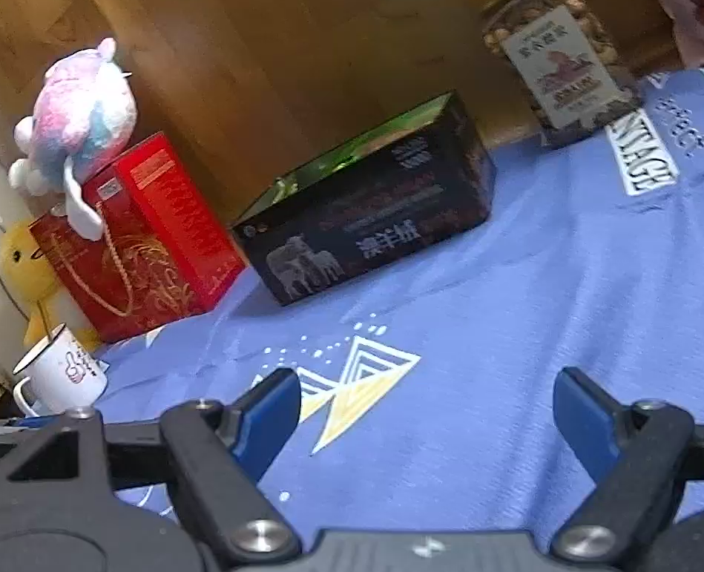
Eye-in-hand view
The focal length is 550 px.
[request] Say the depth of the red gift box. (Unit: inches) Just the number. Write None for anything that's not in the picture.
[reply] 22.3
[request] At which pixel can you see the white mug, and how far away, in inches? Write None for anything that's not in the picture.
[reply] (61, 369), 21.1 in
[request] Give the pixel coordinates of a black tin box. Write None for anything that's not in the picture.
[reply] (370, 217)
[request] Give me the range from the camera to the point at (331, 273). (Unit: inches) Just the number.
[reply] 17.5
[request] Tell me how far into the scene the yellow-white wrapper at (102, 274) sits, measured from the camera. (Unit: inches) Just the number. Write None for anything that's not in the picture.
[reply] None
